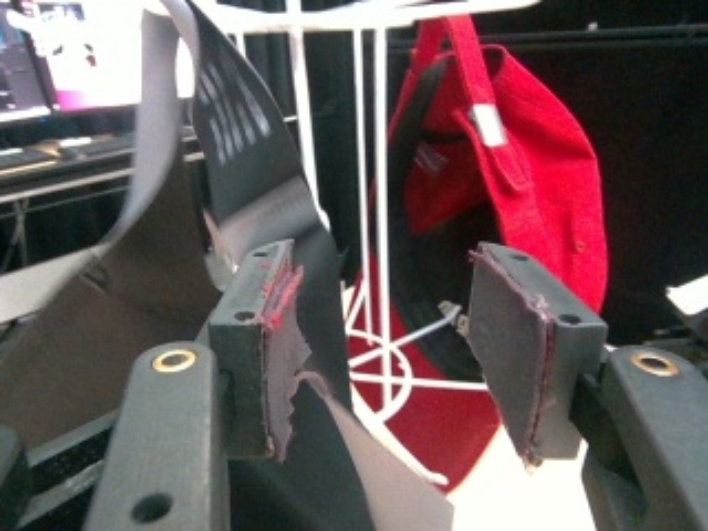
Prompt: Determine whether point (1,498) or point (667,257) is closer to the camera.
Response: It looks like point (1,498) is nearer.

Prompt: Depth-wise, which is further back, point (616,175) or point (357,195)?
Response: Point (357,195) is deeper.

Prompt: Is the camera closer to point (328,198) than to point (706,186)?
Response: No.

